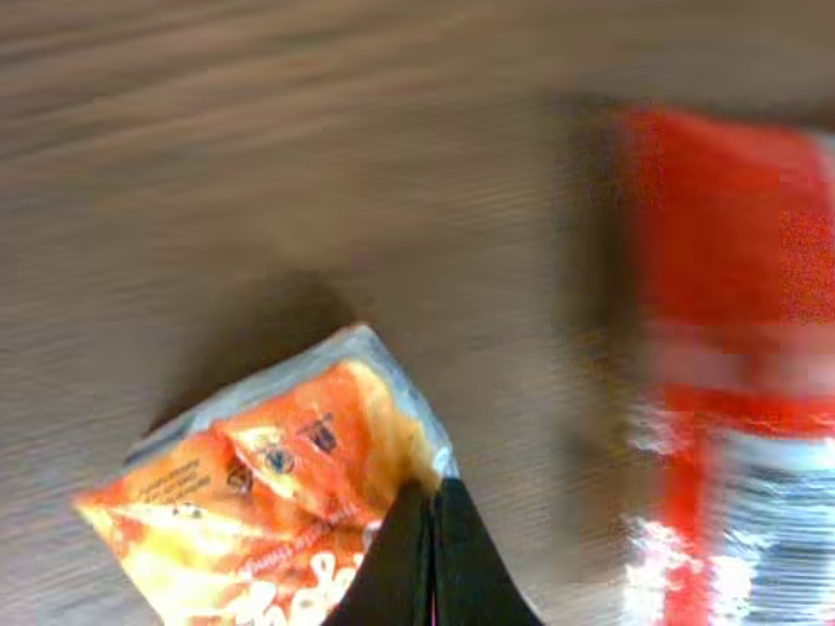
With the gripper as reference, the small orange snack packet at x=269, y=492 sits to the left.
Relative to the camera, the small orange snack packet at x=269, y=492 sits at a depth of 0.098 m.
